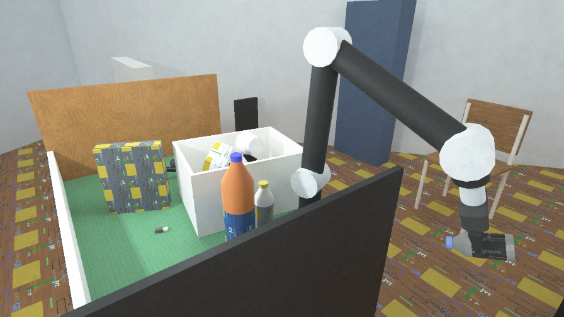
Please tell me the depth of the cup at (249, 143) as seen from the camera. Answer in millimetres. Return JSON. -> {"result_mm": 1071}
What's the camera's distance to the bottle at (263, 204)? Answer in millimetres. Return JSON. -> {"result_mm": 924}
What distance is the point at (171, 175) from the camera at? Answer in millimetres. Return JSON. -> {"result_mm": 1337}
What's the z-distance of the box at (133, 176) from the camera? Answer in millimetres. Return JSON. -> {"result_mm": 1021}
